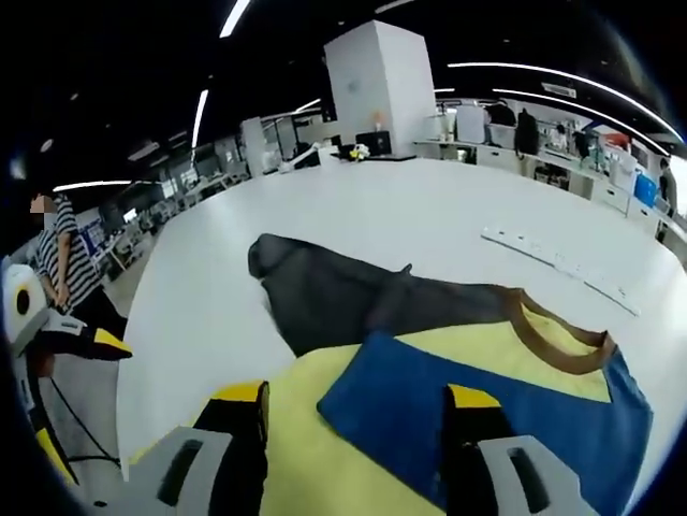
The surface at (162, 268) and the surface at (360, 361) sit about 0.56 meters from each other.
The front-to-back separation from the surface at (458, 201) back to the surface at (313, 173) is 0.52 meters.
Looking through the camera, the surface at (237, 268) is about 0.34 meters away.
